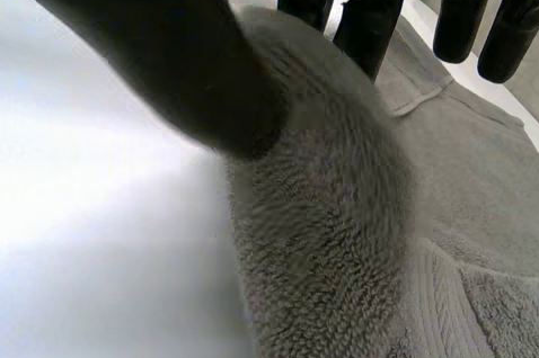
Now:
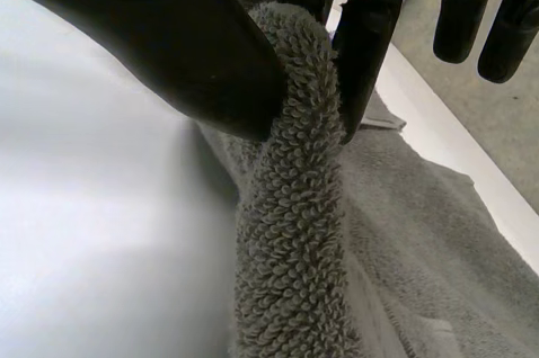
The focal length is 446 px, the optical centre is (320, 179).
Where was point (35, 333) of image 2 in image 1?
[81, 268]
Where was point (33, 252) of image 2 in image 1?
[75, 182]
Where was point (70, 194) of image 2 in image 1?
[113, 125]
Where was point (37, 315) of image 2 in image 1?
[83, 249]
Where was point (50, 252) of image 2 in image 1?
[94, 183]
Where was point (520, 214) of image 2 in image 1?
out of view
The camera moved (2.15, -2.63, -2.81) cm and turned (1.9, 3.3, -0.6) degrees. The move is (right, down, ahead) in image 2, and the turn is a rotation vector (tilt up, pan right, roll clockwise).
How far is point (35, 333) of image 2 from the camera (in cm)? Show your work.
In image 1: (81, 268)
Lens distortion: small
With the camera's turn undone = (81, 268) rotated by (-1.9, -3.3, 0.6) degrees = (44, 284)
Disparity in y = 284 − 333 = -49 px
Pixels from centre = 284 − 179 = 105 px
Depth = (focal length × move down − pixels from centre × move ahead) / disparity = (446 × (-2.63) − 105 × (-2.81)) / (-49) = (-1172.98 − (-295.05)) / (-49) = -877.93 / (-49) = 17.9 cm
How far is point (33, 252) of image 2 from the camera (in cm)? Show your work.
In image 1: (75, 182)
Lens distortion: small
With the camera's turn undone = (75, 182) rotated by (-1.9, -3.3, 0.6) degrees = (40, 194)
Disparity in y = 194 − 252 = -58 px
Pixels from centre = 194 − 179 = 15 px
Depth = (focal length × move down − pixels from centre × move ahead) / disparity = (446 × (-2.63) − 15 × (-2.81)) / (-58) = (-1172.98 − (-42.15)) / (-58) = -1130.83 / (-58) = 19.5 cm
